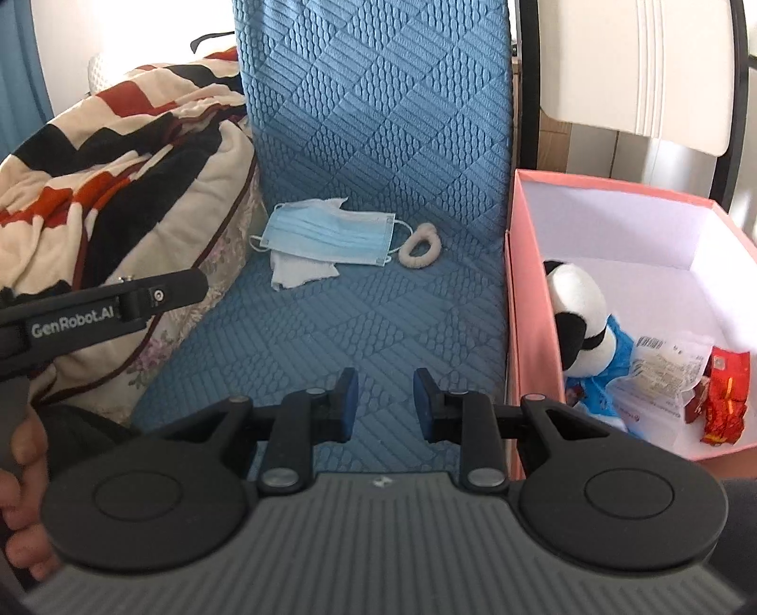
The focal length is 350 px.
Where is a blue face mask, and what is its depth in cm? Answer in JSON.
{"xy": [311, 231], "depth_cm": 47.3}
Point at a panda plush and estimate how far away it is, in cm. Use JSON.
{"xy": [587, 340], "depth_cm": 22.5}
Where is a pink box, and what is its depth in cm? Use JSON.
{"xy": [671, 263], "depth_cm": 38.0}
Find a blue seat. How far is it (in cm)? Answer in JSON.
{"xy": [379, 103], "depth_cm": 38.8}
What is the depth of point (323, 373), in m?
0.33
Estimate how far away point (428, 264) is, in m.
0.44
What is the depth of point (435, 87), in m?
0.36
